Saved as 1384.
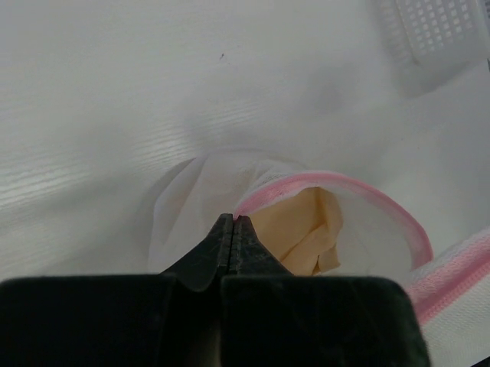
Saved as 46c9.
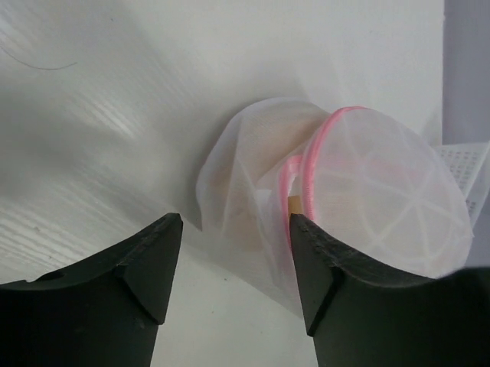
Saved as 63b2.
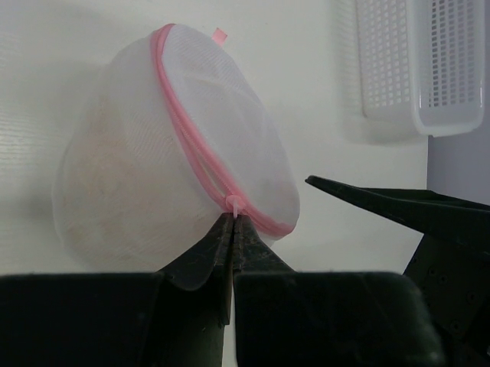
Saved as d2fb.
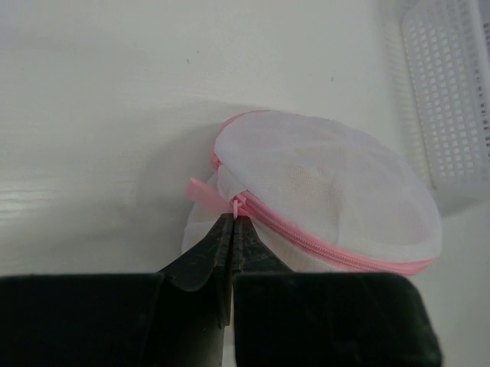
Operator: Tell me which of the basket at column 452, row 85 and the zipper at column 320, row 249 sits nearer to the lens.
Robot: the zipper
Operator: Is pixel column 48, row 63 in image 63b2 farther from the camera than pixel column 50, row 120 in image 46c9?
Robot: yes
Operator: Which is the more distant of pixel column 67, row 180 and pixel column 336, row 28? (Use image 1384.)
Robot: pixel column 336, row 28
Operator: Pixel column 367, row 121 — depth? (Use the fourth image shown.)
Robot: 38 centimetres
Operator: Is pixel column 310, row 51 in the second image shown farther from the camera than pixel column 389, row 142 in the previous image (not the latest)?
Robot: no
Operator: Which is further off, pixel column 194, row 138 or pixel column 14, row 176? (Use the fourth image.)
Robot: pixel column 194, row 138
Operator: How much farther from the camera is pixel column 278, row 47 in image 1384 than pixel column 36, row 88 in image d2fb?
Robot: 13 centimetres
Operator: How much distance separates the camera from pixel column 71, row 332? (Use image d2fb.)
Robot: 3 centimetres
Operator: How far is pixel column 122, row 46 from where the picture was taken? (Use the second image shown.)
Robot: 17 centimetres
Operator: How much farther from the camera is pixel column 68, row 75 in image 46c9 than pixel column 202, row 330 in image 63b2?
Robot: 10 centimetres
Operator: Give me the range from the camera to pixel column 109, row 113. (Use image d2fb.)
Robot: 21 centimetres
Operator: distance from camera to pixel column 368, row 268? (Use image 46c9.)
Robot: 8 centimetres
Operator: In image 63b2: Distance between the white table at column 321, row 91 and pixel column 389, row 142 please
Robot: 20 centimetres
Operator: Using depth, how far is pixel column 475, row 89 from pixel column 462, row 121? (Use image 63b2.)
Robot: 7 centimetres
